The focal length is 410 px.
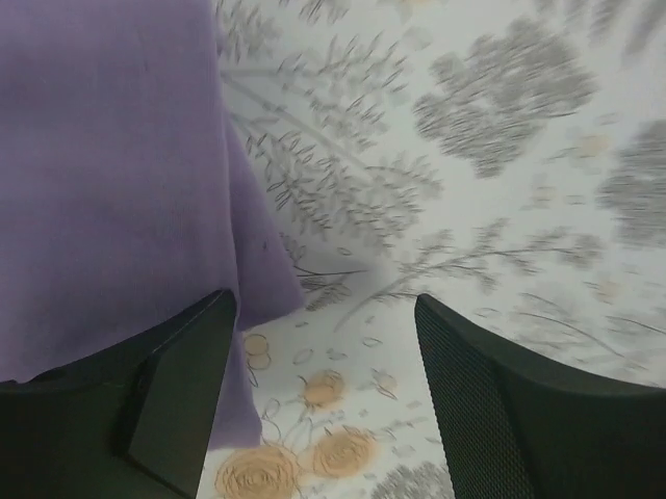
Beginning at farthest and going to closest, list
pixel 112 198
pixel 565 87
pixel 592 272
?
1. pixel 592 272
2. pixel 565 87
3. pixel 112 198

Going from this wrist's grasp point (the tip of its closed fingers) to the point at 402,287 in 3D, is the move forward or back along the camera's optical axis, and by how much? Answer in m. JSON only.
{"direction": "forward", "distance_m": 0.026}

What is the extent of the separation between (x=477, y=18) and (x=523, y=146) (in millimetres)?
53

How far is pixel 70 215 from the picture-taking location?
14.0 cm

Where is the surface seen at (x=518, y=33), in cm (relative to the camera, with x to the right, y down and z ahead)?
(7.3, -8.3, 15.3)

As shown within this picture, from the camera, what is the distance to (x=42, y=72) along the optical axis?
128 mm

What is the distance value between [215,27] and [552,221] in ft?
0.51

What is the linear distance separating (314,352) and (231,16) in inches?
5.23

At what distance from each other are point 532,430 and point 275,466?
0.517 feet

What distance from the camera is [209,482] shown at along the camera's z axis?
189mm

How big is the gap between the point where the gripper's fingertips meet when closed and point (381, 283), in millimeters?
35

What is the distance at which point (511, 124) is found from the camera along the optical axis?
6.40 inches

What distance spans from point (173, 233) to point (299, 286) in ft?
0.17

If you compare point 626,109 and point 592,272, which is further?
point 592,272

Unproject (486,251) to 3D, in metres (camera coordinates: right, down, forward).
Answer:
(0.070, -0.001, 0.177)

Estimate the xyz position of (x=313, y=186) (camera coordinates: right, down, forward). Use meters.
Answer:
(-0.004, -0.026, 0.157)

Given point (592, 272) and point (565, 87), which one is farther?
point (592, 272)

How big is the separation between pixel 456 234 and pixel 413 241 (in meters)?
0.02

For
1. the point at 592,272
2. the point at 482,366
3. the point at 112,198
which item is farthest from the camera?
the point at 592,272

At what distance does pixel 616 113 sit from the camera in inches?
6.64

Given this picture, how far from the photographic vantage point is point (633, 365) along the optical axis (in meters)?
0.21

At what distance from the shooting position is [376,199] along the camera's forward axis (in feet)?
0.53

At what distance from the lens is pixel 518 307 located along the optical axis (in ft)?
0.62

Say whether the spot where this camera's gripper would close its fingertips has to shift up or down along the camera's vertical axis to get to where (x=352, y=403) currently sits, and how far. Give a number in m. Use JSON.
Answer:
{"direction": "down", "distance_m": 0.052}

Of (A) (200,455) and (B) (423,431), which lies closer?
(A) (200,455)

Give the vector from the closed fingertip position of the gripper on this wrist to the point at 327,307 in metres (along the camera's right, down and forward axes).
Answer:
(0.002, 0.005, 0.023)

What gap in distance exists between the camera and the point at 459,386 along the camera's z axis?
100 millimetres
